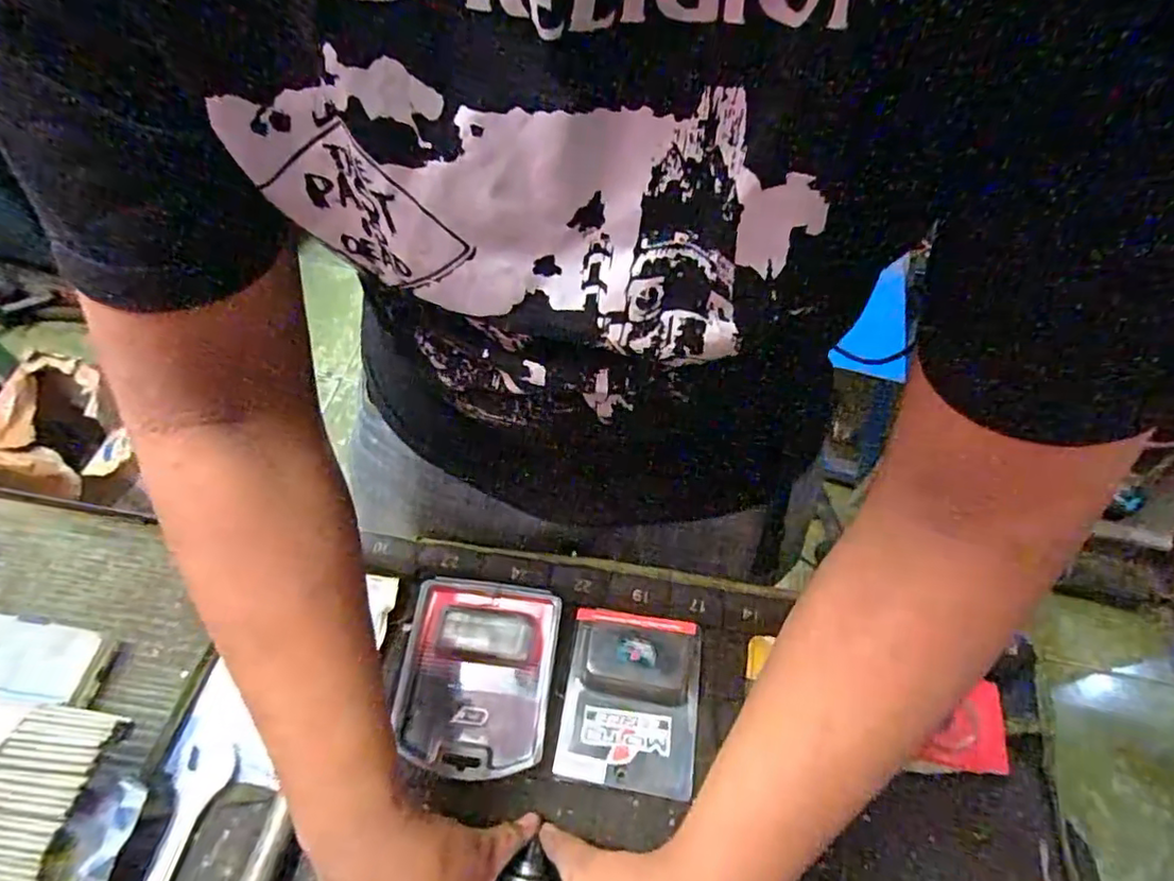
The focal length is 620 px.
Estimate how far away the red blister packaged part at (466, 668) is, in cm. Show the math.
Edge pixels: (487, 582), (460, 781)
True size ~ 15.7 cm
Size in the image = sqrt((487 - 460)**2 + (781 - 582)**2) = 201 px
Depth = focal length * true size / size in the image = 620 * 15.7 / 201 = 48.4 cm
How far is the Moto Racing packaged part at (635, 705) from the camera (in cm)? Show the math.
Edge pixels: (651, 617), (624, 791)
True size ~ 13.7 cm
Size in the image = sqrt((651 - 624)**2 + (791 - 617)**2) = 176 px
Depth = focal length * true size / size in the image = 620 * 13.7 / 176 = 48.3 cm
